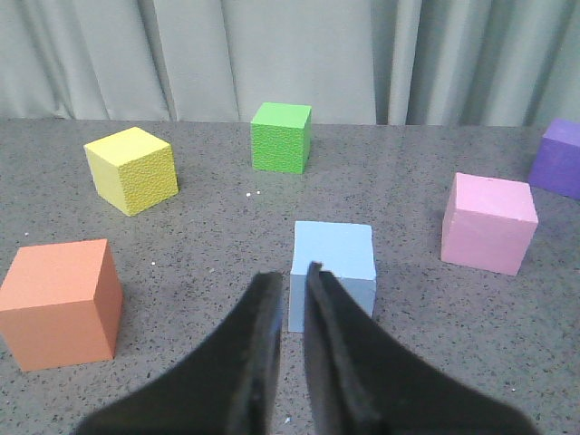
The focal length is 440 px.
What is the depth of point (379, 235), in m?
0.432
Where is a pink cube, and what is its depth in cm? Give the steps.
Location: (490, 221)
Edge pixels: (481, 268), (499, 179)
Size in the image = √((499 − 481)² + (268 − 179)²) = 91 px
Actual size ≈ 8.1 cm
Depth = focal length × actual size / size in the image = 440 × 8.1 / 91 = 39.2 cm
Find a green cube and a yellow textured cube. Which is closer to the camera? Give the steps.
Green cube: at (281, 126), depth ≈ 49.1 cm
Yellow textured cube: at (131, 165), depth ≈ 42.8 cm
Comparison: 42.8 < 49.1
Closer: yellow textured cube
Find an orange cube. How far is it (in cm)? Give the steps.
Location: (61, 294)
Edge pixels: (54, 244), (66, 364)
Size in the image = √((66 − 54)² + (364 − 244)²) = 121 px
Actual size ≈ 8.4 cm
Depth = focal length × actual size / size in the image = 440 × 8.4 / 121 = 30.5 cm
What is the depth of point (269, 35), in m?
0.578
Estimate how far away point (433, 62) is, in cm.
61.3
